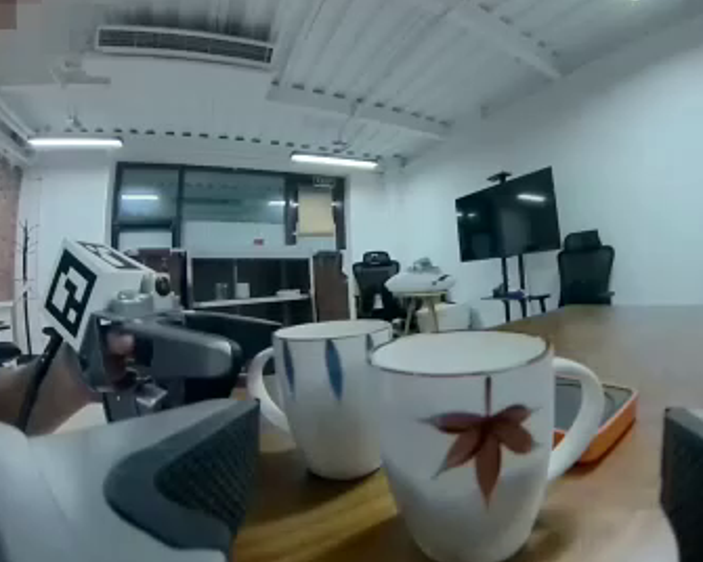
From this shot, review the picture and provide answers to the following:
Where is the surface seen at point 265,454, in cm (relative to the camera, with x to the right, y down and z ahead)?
(-7.2, 13.2, 24.0)

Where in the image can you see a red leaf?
[466, 443]

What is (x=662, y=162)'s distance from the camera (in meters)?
1.537

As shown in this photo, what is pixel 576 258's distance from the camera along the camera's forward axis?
216.7cm

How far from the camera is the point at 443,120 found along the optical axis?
3944mm

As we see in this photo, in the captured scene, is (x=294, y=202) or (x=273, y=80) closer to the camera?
(x=273, y=80)

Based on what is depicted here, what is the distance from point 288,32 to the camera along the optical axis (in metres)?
2.413

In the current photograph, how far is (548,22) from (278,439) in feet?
10.742

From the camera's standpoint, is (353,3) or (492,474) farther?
(353,3)

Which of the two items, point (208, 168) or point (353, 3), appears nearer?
point (353, 3)

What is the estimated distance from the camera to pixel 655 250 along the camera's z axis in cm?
167.1

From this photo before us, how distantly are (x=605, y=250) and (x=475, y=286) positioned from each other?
1816mm

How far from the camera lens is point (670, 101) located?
138.1 centimetres

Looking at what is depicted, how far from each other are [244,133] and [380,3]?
115.27 inches

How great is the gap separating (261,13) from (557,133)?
2.908 meters

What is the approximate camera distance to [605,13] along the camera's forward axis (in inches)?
59.26

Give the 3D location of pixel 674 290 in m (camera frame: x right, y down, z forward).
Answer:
(2.352, 0.123, 1.547)

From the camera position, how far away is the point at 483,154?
133.80 inches
